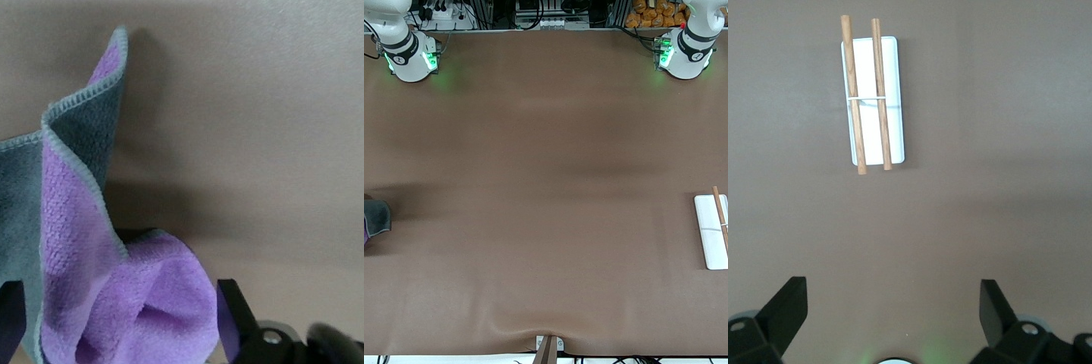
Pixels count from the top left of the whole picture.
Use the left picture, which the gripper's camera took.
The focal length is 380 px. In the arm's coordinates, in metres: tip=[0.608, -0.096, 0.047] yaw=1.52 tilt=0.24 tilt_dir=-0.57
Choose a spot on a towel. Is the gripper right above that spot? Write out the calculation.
Towel: at (76, 209)
Going straight down, the gripper lands at: (125, 270)
Error right in the image ≈ -0.013 m
Error up in the image ≈ 0.043 m
Image right, in the arm's axes = (cos(yaw), sin(yaw)) = (cos(1.52), sin(1.52)) = (0.051, 0.999)
Image up, in the arm's axes = (-sin(yaw), cos(yaw)) = (-0.999, 0.051)
Move = error right * image right + error up * image up = -0.013 * (0.051, 0.999) + 0.043 * (-0.999, 0.051) = (-0.044, -0.011) m
Goal = tip + move = (0.608, -0.096) + (-0.044, -0.011) = (0.564, -0.107) m
Distance to move = sqrt((-0.044)^2 + (-0.011)^2) = 0.045 m
Lined up (within 0.02 m)? 0.045 >= 0.02, so no
